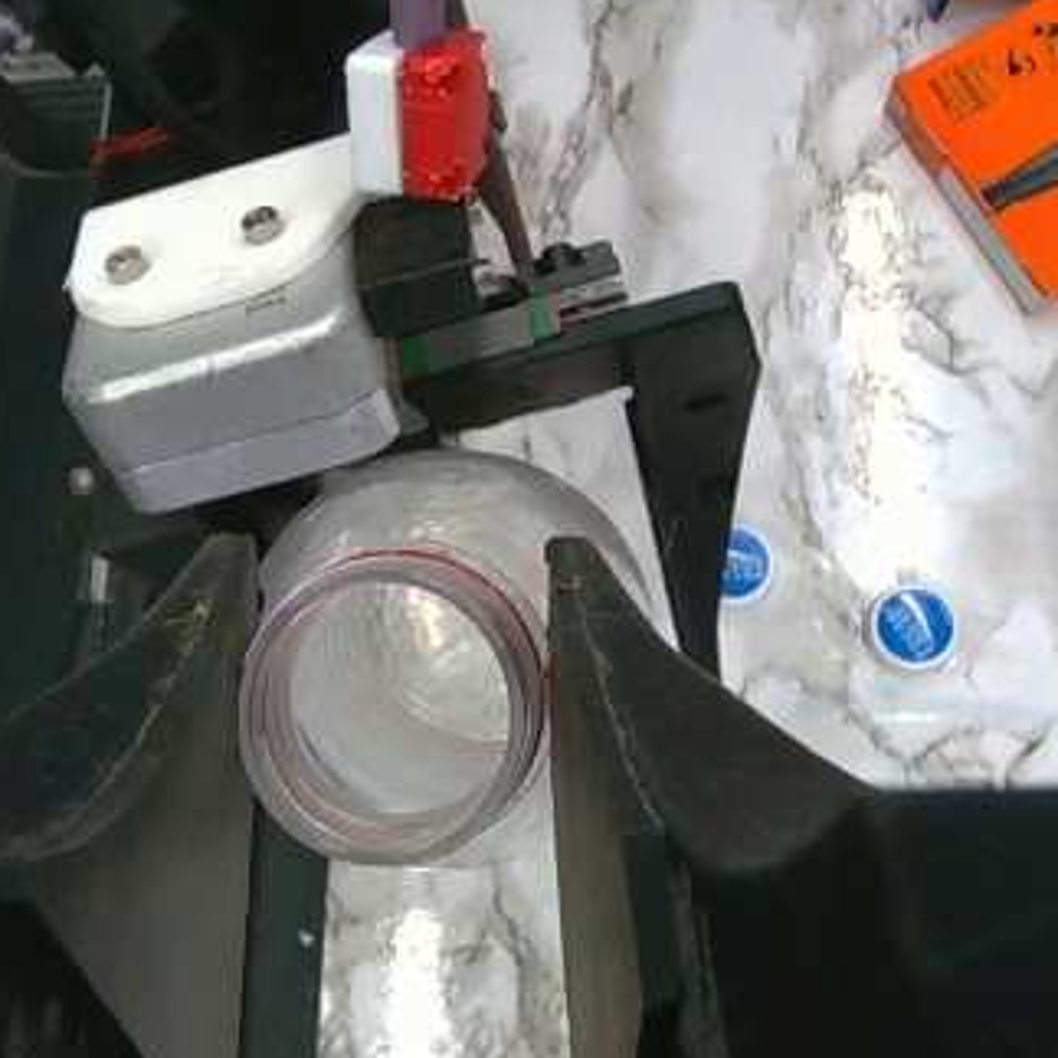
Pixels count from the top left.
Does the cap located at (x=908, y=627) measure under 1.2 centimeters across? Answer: no
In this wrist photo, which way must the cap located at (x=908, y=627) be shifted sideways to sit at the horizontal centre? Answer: left
